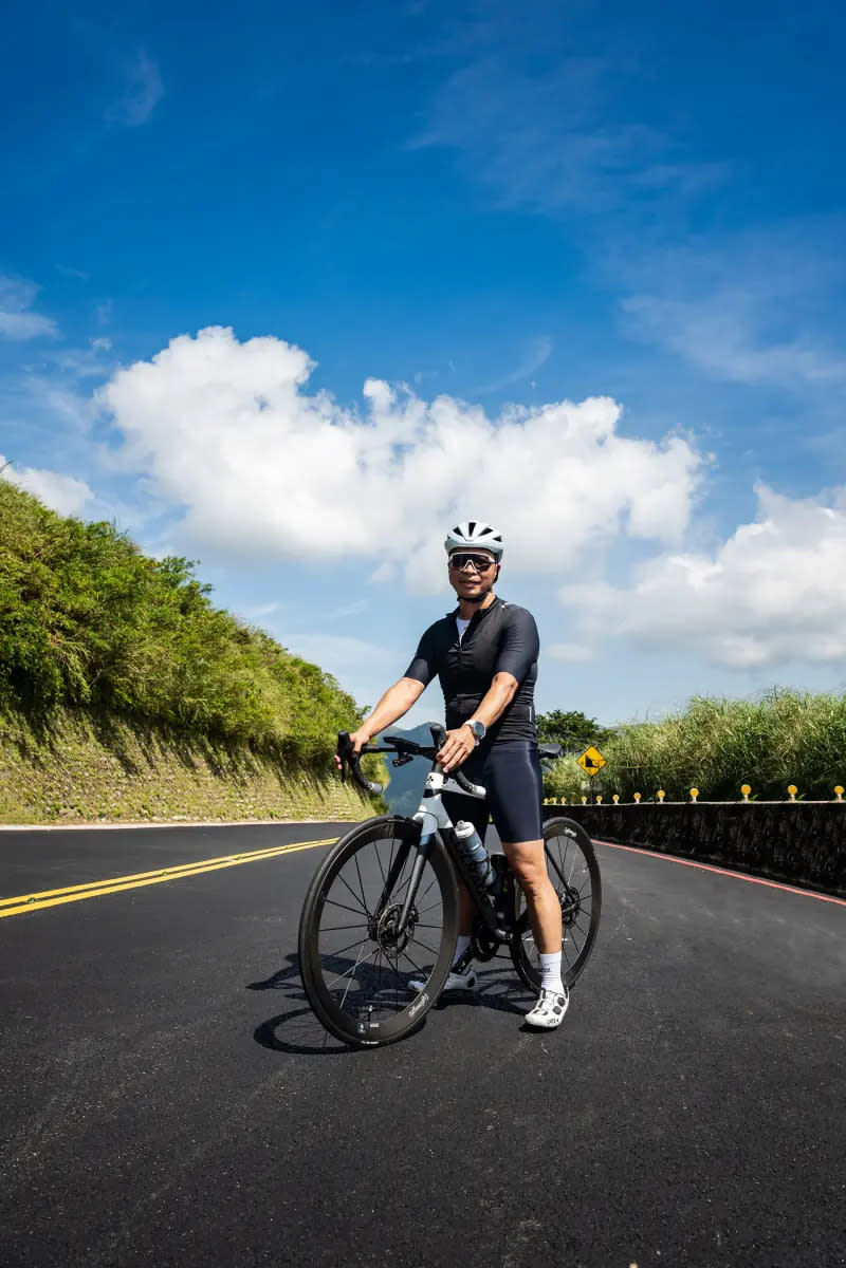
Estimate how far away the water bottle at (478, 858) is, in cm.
398.2
